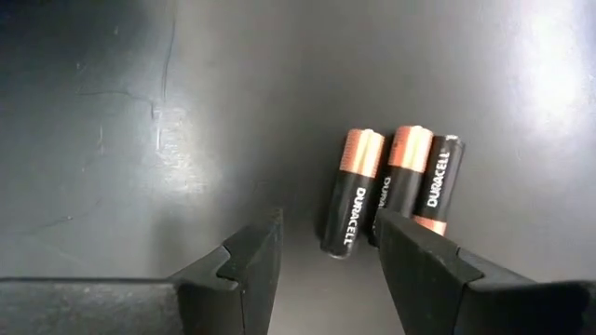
[request] How long is the dark battery seen at (350, 199) in reality?
(A) 108 mm
(B) 51 mm
(C) 228 mm
[reply] (B)
[request] How broad is the dark battery seen at (350, 199) (millimeters)?
[reply] 15 mm
[request] Along the viewing direction, how far away is the dark battery seen at (350, 199)?
(A) 72 mm
(B) 189 mm
(C) 117 mm
[reply] (C)
